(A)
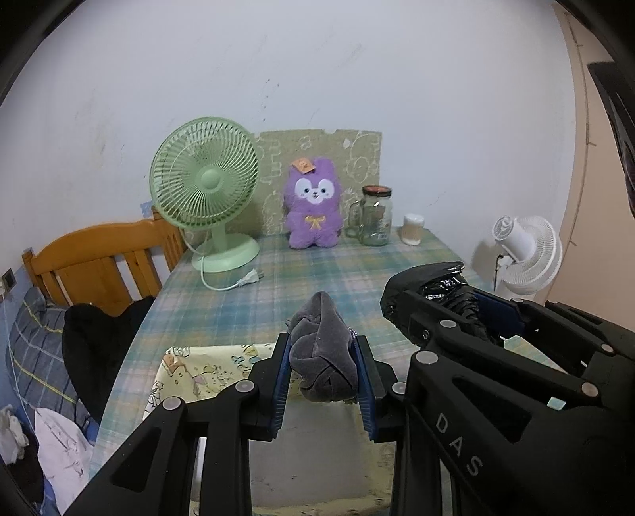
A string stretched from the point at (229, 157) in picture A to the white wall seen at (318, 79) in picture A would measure 32.0 cm.
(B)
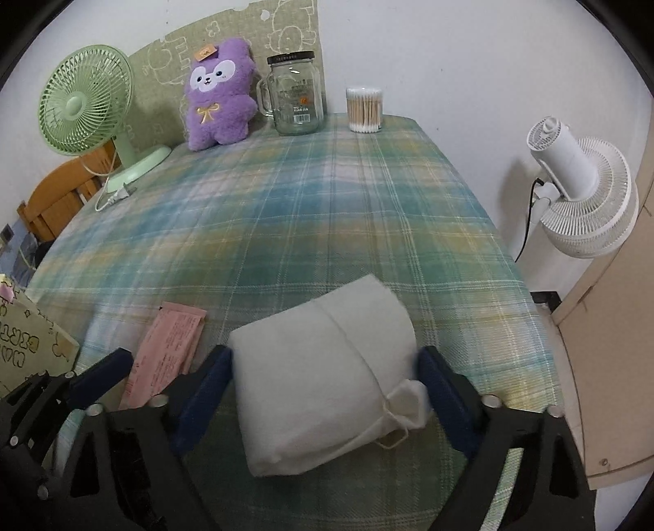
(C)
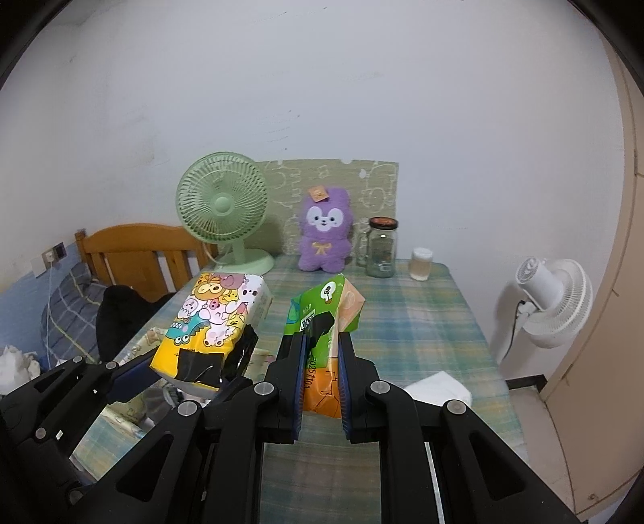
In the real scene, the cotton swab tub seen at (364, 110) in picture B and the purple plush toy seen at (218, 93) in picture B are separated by 24.0 cm, point to point.
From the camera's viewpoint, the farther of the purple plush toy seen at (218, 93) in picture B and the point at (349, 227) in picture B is the purple plush toy seen at (218, 93) in picture B.
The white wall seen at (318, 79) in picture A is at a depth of 45.2 cm.
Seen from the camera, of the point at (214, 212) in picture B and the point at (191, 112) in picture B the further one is the point at (191, 112) in picture B.
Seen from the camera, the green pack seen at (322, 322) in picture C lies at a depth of 11.7 cm.
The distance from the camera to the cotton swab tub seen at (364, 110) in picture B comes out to 30.9 cm.
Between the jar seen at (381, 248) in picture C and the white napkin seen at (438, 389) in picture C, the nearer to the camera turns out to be the white napkin.
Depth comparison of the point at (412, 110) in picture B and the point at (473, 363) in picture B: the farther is the point at (412, 110) in picture B.
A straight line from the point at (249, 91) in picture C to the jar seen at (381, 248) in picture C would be 56.3 cm long.
